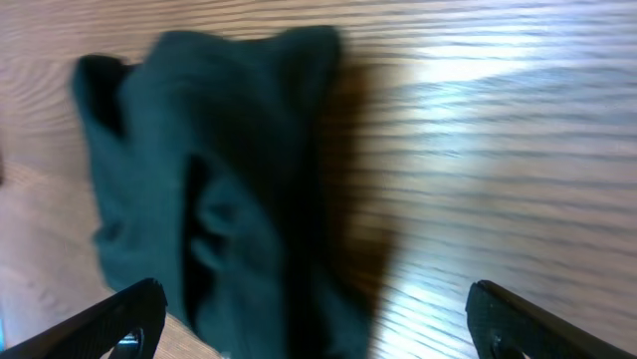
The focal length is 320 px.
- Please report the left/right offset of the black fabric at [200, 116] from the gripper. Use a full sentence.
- Laterally, the black fabric at [200, 116] lies away from the gripper tips by 47 mm left.
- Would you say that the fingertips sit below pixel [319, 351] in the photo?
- No.
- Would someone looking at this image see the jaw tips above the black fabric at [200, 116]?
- No.
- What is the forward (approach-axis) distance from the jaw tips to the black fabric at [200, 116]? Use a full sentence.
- Measured along the approach axis, the fingertips are short of the black fabric at [200, 116] by 58 mm.
